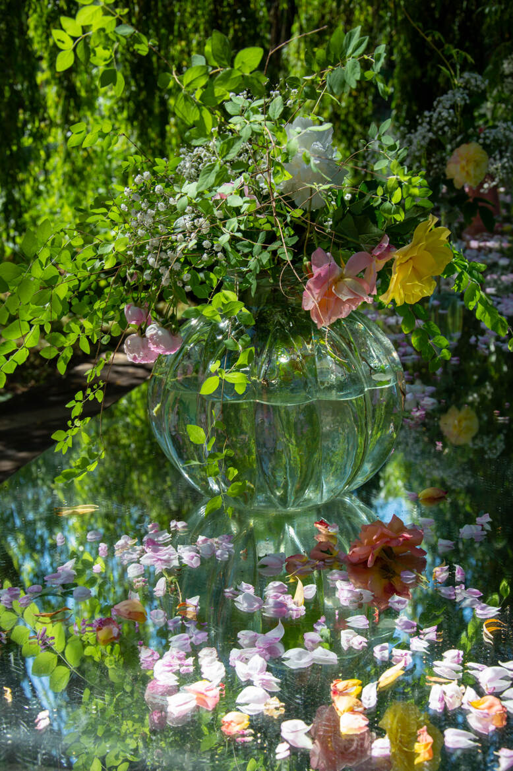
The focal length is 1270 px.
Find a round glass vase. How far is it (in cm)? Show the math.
Location: (282, 404)
Edge pixels: (150, 409), (403, 398)
Apparent size = √((403 − 150)² + (409 − 398)²) = 253 px
Real size ≈ 24.4 cm
Distance from the camera = focal length × real size / apparent size = 1270 × 24.4 / 253 = 122.5 cm
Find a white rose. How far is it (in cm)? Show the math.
Location: (306, 171)
Edge pixels: (309, 208), (312, 121)
Apparent size = √((312 − 309)² + (208 − 121)²) = 87 px
Real size ≈ 7.8 cm
Distance from the camera = focal length × real size / apparent size = 1270 × 7.8 / 87 = 113.9 cm
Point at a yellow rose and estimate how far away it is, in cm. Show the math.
Location: (419, 263)
Edge pixels: (395, 304), (440, 227)
Apparent size = √((440 − 395)² + (304 − 227)²) = 89 px
Real size ≈ 7.9 cm
Distance from the camera = focal length × real size / apparent size = 1270 × 7.9 / 89 = 112.7 cm
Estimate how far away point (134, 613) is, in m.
1.071
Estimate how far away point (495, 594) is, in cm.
108.9
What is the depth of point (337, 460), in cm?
122.8
